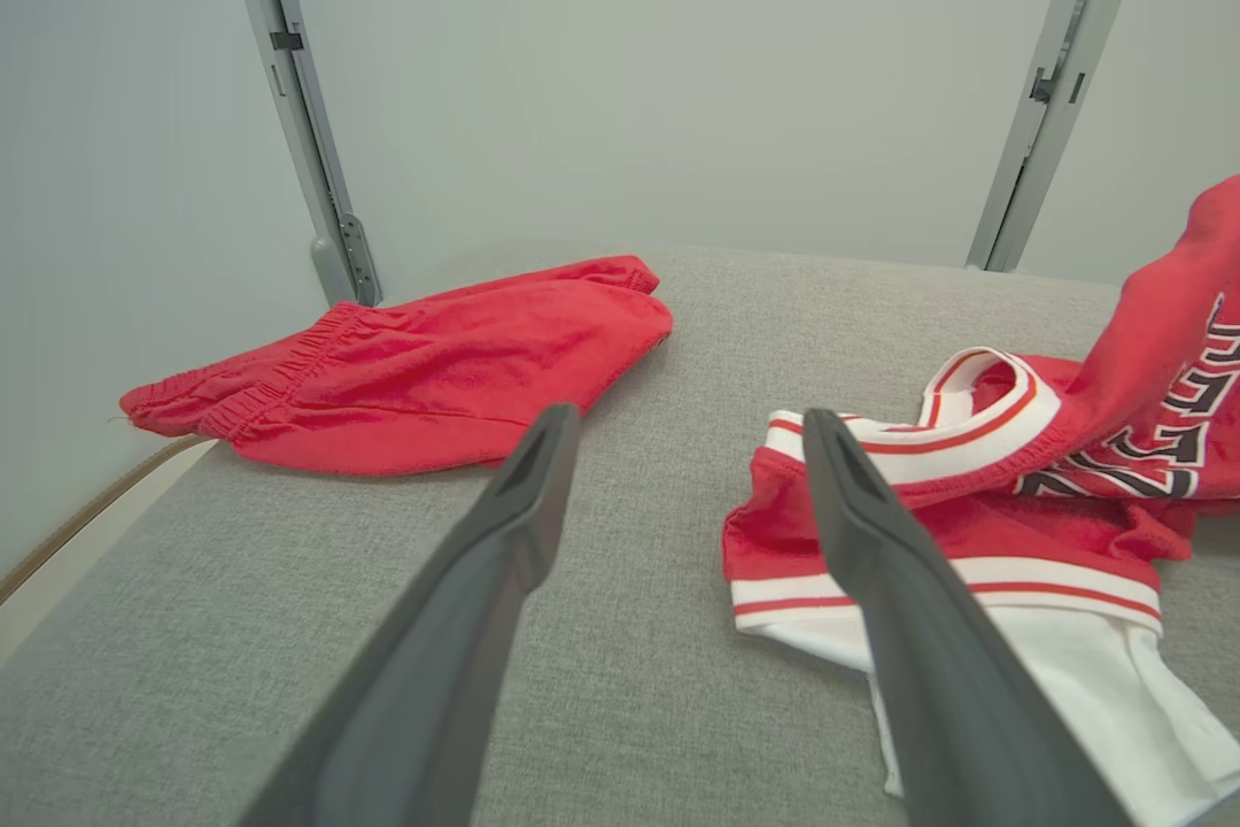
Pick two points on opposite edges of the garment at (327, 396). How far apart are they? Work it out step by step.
True span ≈ 28.3 cm
Edge pixels: (145, 428), (660, 340)
Apparent span = sqrt((660 - 145)^2 + (428 - 340)^2) = 522 px
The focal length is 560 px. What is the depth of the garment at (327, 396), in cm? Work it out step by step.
Distance from the camera = focal length * true span / apparent span = 560 * 28.3 / 522 = 30.4 cm
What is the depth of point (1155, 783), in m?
0.161
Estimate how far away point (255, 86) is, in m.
0.641
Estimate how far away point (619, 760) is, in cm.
17.3
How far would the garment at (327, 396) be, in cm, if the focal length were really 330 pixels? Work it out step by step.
Distance from the camera = focal length * true span / apparent span = 330 * 28.3 / 522 = 17.9 cm
